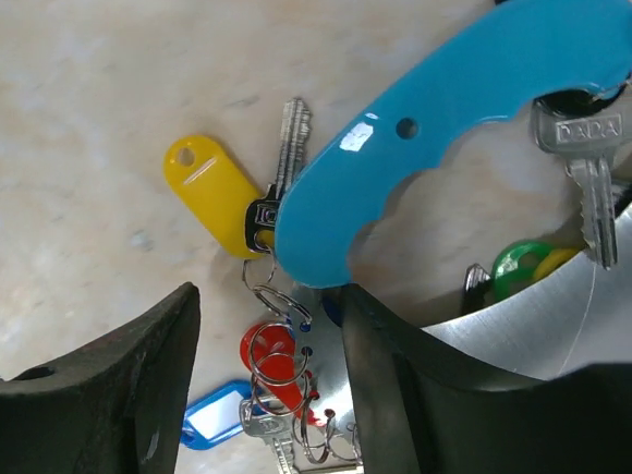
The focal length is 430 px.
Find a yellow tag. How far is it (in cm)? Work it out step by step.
Position in the image: (202, 174)
Opposite edges: (197, 216), (244, 176)
Size in pixels = √((244 - 197)² + (216 - 176)²) = 62 px
Actual size ≈ 2.2 cm
Distance = focal length · actual size / size in pixels = 430 · 2.2 / 62 = 15.3 cm
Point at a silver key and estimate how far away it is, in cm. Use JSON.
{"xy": [586, 142], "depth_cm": 12.2}
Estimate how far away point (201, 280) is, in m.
0.163
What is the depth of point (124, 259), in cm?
16.6
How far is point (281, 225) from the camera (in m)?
0.138
